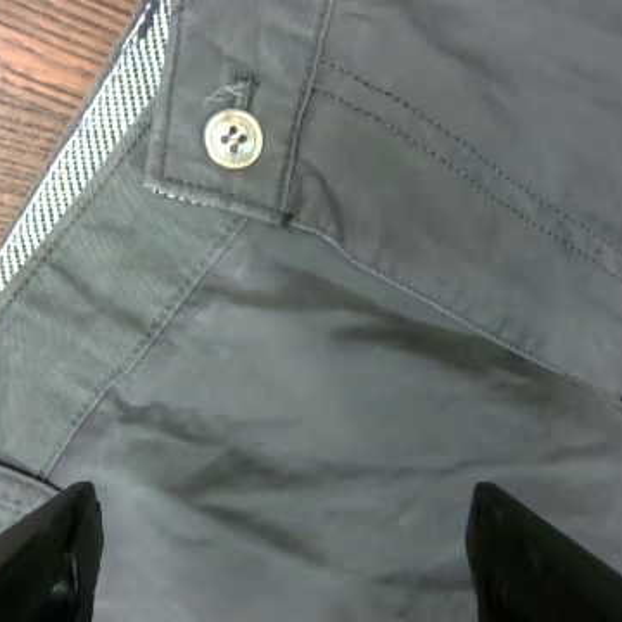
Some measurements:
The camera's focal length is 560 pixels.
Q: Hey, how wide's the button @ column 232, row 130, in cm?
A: around 1.6 centimetres
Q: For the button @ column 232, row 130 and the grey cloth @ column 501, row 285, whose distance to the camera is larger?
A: the grey cloth
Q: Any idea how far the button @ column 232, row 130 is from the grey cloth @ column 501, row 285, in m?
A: around 0.102 metres
